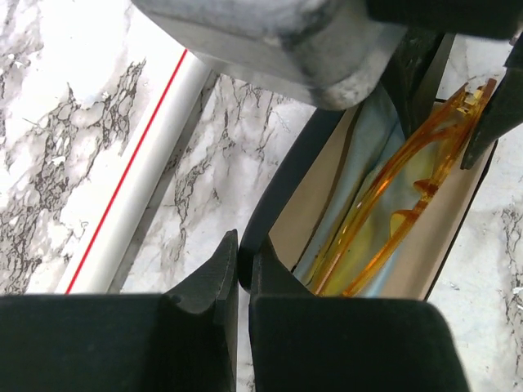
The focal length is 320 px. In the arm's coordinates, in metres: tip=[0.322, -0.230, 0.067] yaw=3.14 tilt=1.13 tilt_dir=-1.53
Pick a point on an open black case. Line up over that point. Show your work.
Open black case: pixel (282, 184)
Going straight down, the gripper lands at: (249, 240)
Offset right in the picture ≈ 0.017 m
Offset up in the picture ≈ 0.016 m
Picture right, in the arm's axes = (cos(yaw), sin(yaw)) = (cos(3.14), sin(3.14)) = (-1.000, 0.002)
Picture up, in the arm's axes = (-sin(yaw), cos(yaw)) = (-0.002, -1.000)
Move = offset right × picture right + offset up × picture up = 0.017 × (-1.000, 0.002) + 0.016 × (-0.002, -1.000) = (-0.017, -0.016) m
Goal = tip + move = (0.322, -0.230) + (-0.017, -0.016) = (0.305, -0.246) m
Length of the move = √((-0.017)² + (-0.016)²) = 0.023 m
Lined up before the move (within 0.02 m)? 0.023 ≥ 0.02, so no
